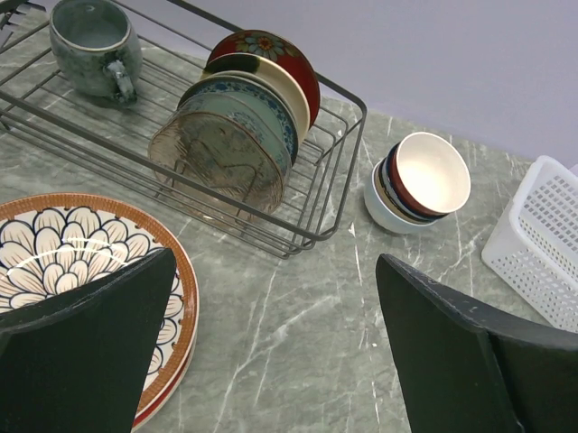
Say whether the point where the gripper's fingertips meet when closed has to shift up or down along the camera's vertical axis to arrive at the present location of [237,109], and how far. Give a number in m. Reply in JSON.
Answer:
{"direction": "up", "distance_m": 0.131}

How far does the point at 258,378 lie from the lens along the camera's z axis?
1.207ft

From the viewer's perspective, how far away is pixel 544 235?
2.200 ft

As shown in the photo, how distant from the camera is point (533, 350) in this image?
5.4 centimetres

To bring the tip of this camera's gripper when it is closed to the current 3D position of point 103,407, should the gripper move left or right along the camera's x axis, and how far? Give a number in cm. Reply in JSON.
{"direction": "left", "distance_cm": 4.4}

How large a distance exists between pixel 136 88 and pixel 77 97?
0.078 meters

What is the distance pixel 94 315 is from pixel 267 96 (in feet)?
1.122

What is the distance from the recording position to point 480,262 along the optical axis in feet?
1.894

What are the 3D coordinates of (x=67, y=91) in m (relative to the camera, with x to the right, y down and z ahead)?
(-0.289, -0.167, 0.459)

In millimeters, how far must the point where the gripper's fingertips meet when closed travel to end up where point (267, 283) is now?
284

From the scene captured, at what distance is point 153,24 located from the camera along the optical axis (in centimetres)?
55.8

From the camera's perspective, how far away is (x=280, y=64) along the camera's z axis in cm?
41.1

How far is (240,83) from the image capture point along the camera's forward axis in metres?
0.385

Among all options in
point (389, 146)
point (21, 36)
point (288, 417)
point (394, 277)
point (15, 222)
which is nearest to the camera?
point (394, 277)

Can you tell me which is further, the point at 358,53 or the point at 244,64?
the point at 358,53

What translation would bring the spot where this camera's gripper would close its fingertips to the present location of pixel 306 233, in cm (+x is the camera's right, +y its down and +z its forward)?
(2.4, -0.4, 19.4)

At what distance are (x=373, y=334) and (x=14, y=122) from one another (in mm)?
502

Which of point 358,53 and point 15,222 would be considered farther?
point 358,53

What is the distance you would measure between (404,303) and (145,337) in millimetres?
88

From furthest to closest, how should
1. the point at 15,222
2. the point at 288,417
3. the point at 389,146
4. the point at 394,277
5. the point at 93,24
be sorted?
the point at 389,146, the point at 93,24, the point at 288,417, the point at 15,222, the point at 394,277

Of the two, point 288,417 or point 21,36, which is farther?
point 21,36

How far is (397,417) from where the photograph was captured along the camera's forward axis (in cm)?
39.9

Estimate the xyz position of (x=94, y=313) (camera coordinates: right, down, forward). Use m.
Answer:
(-0.049, 0.024, 0.090)

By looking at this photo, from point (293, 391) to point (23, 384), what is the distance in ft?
1.138

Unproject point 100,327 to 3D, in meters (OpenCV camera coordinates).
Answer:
(-0.049, 0.029, 0.093)

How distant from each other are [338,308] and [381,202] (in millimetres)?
151

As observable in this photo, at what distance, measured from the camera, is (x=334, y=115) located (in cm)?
58.8
